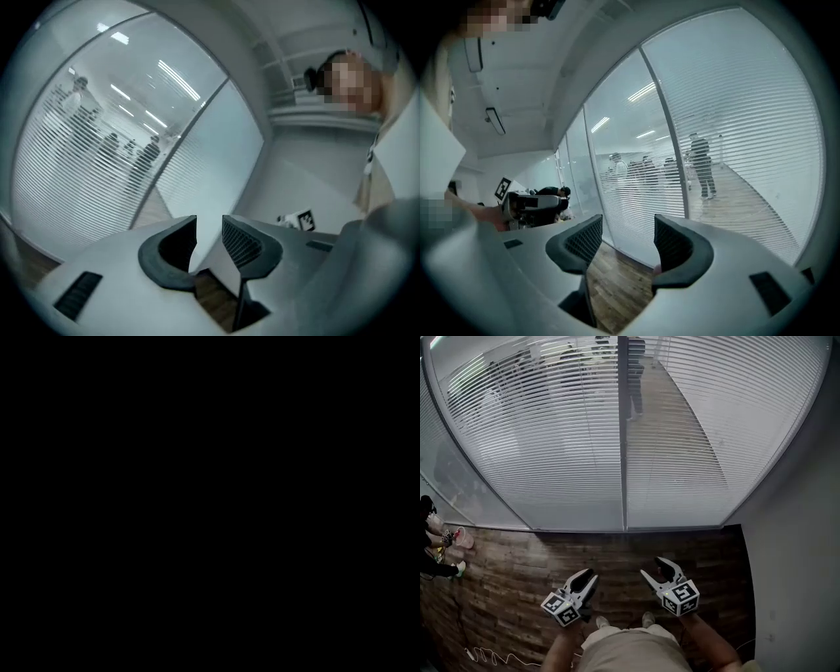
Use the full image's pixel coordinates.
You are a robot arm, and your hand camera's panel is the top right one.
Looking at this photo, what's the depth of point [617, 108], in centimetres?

88.7 centimetres.

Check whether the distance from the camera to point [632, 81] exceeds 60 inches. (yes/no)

no

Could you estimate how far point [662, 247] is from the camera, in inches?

Somewhere near 3.2 inches.

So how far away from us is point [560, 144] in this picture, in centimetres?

About 246.0 centimetres.

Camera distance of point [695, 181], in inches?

I'd estimate 21.8 inches.

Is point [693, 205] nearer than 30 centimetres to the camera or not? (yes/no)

no

